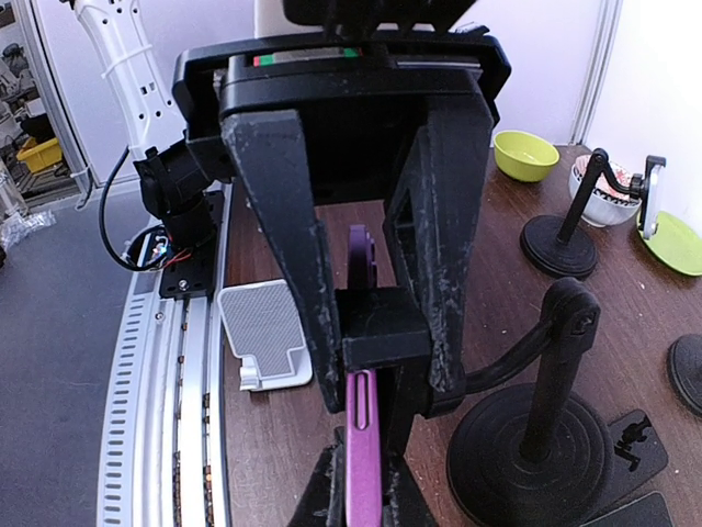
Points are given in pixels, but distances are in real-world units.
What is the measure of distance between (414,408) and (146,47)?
39.0 cm

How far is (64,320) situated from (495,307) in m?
0.525

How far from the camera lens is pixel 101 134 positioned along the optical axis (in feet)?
1.702

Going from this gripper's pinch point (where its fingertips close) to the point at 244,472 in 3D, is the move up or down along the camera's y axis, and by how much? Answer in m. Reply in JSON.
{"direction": "down", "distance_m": 0.124}

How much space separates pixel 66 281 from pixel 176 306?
203 mm

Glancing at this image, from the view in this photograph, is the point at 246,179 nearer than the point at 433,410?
Yes

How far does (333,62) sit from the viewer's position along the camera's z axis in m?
0.089

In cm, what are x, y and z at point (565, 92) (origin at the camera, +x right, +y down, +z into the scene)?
(43.8, -35.1, 64.0)

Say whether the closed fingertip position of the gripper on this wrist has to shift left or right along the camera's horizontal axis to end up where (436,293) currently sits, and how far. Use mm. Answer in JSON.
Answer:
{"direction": "right", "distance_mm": 18}

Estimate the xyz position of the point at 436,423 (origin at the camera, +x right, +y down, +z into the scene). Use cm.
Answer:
(7.0, 14.2, 30.1)

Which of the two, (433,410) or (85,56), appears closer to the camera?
(433,410)

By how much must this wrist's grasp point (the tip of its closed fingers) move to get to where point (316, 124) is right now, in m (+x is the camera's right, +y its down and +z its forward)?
(-0.012, -0.091, 0.003)

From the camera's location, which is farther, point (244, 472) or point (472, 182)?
point (244, 472)

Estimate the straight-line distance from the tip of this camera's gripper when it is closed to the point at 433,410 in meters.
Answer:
0.027

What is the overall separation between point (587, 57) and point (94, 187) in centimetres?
100.4

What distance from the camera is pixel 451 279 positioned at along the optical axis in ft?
0.297

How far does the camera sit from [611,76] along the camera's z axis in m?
0.570

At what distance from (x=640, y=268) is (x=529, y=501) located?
420 millimetres

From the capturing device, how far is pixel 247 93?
83mm

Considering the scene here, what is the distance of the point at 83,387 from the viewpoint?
0.309m

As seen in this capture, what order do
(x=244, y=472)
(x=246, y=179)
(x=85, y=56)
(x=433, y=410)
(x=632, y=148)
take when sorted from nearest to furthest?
(x=246, y=179) < (x=433, y=410) < (x=244, y=472) < (x=85, y=56) < (x=632, y=148)

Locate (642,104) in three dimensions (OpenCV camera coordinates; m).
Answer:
(0.542, -0.295, 0.517)

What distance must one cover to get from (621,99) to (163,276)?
2.792 feet

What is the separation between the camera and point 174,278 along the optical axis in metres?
0.408

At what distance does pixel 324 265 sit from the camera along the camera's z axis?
0.087 meters

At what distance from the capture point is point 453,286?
91 millimetres

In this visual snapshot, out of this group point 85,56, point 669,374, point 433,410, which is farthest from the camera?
point 85,56
